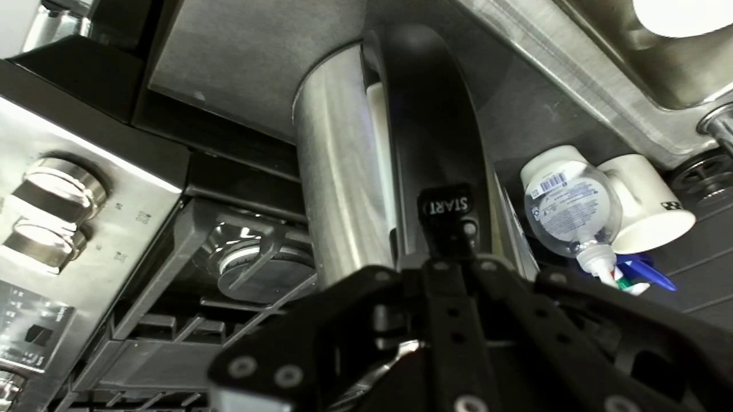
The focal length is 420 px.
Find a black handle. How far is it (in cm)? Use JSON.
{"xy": [438, 166], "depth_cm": 17.5}
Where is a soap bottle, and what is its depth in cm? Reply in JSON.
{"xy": [571, 199], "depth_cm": 42.4}
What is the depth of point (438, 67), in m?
0.197
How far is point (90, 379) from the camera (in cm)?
57.6
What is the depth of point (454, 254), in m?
0.138
